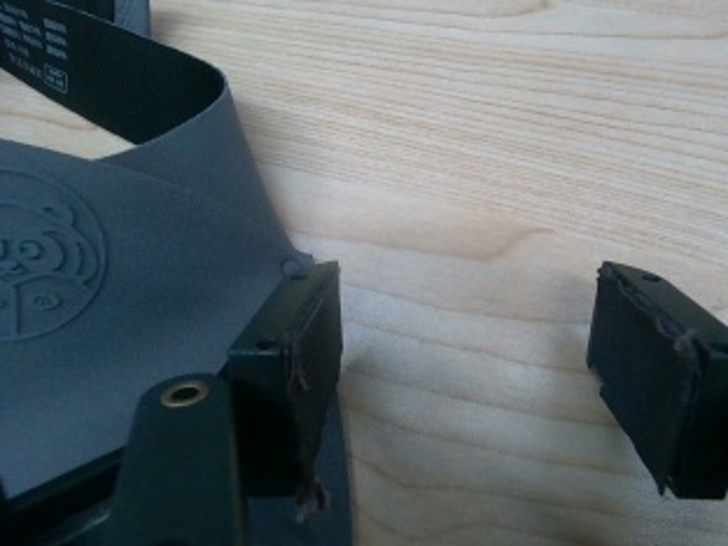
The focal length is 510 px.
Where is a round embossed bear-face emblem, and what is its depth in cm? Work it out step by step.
Location: (15, 241)
Opposite edges: (14, 171), (14, 339)
Apparent span = 339 - 171 = 168 px
Physical span ≈ 2.5 cm
Depth = focal length · physical span / apparent span = 510 · 2.5 / 168 = 7.6 cm
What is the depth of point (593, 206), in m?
0.134
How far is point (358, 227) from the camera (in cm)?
13.3
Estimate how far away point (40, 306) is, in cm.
7.7
